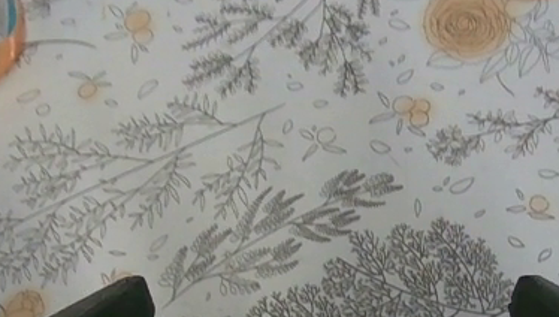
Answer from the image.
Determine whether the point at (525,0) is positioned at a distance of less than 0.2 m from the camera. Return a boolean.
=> False
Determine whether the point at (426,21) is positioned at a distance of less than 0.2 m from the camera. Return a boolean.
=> False
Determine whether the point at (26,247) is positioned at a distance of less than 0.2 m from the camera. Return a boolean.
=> False
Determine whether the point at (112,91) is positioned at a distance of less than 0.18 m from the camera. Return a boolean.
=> False
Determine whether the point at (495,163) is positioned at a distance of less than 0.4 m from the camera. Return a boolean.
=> True
